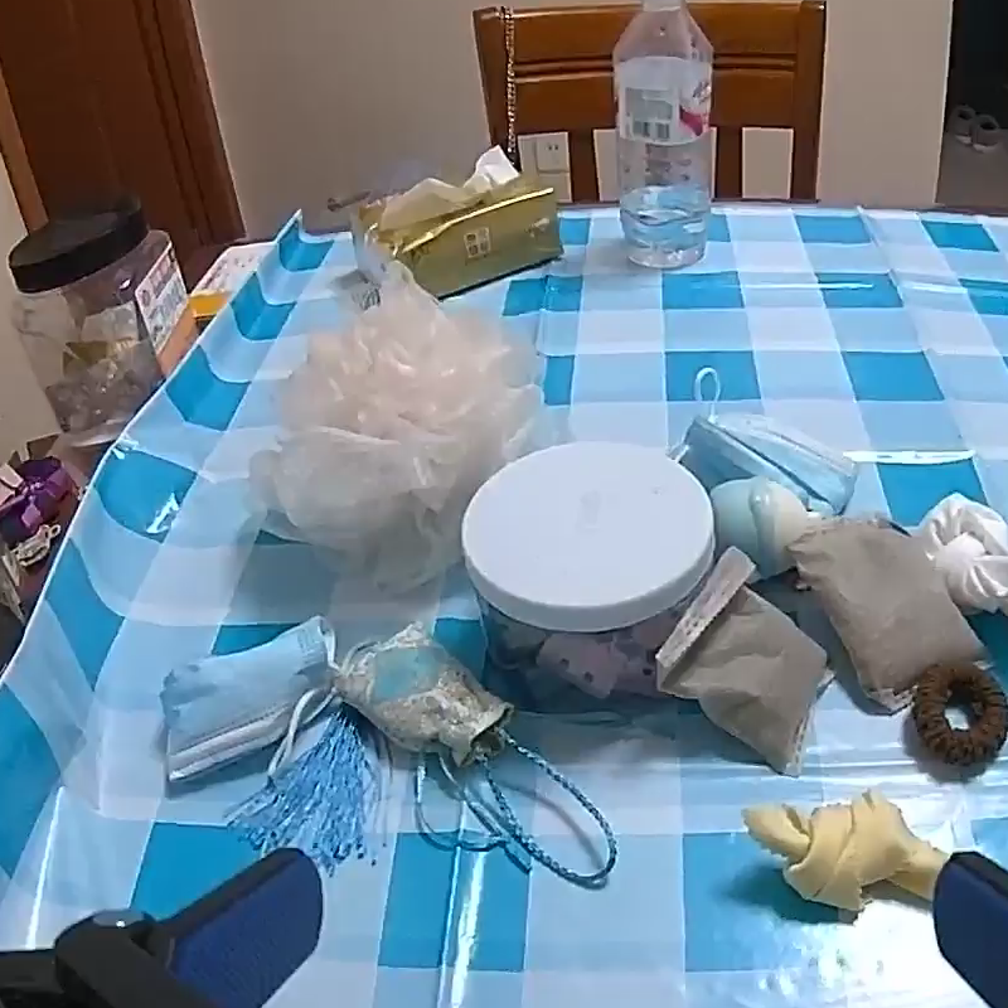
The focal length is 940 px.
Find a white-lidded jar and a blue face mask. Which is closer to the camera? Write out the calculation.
White-lidded jar: pixel (587, 543), depth ≈ 34.8 cm
Blue face mask: pixel (727, 446), depth ≈ 44.1 cm
Depths: 34.8 < 44.1
Closer: white-lidded jar
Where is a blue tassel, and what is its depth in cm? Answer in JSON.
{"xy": [314, 804], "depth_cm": 35.5}
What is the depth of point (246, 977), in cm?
11.2
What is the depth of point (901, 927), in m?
0.312
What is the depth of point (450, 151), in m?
2.000
